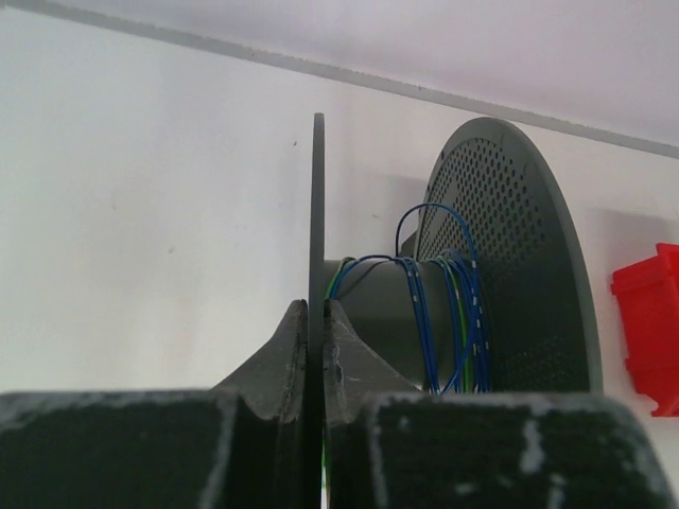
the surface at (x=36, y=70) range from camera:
48 centimeters
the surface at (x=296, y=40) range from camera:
55 centimeters
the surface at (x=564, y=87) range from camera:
60 centimeters
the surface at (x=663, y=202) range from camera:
64 centimeters
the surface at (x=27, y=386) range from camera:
38 centimeters
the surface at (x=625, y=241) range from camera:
60 centimeters
